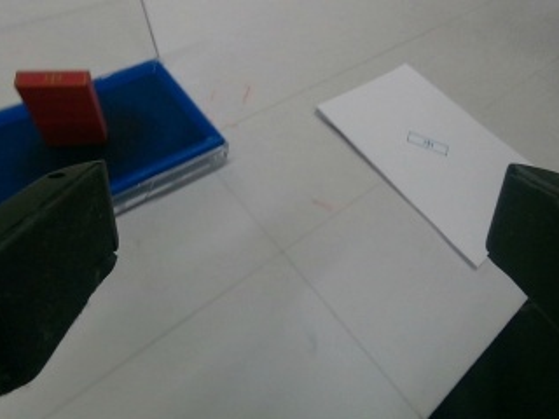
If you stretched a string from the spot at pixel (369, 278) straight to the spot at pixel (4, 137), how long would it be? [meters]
0.217 m

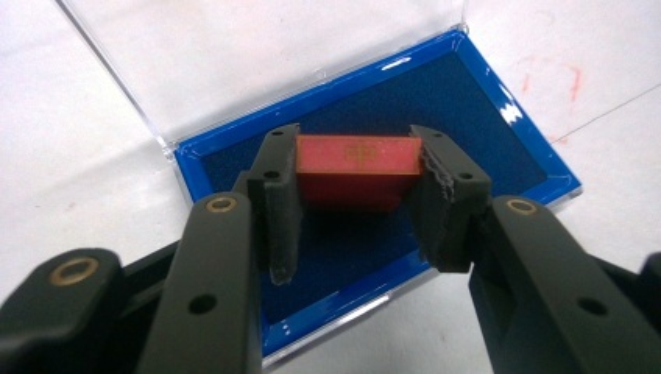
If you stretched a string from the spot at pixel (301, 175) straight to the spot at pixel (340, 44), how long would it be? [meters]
0.096 m

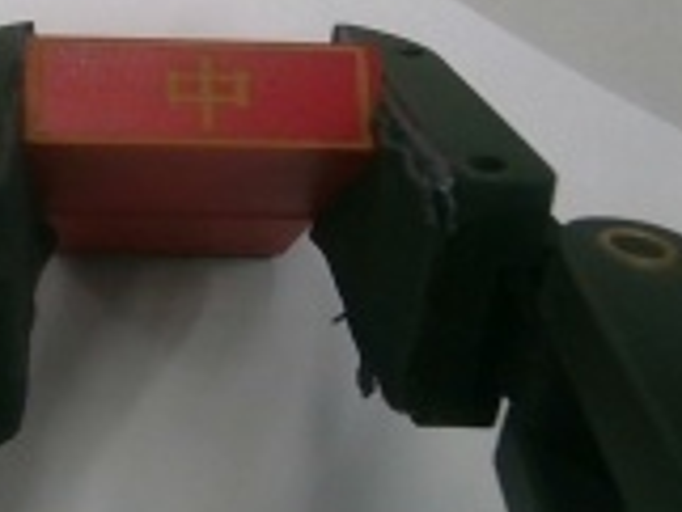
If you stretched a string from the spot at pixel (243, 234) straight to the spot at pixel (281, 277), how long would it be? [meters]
0.010 m

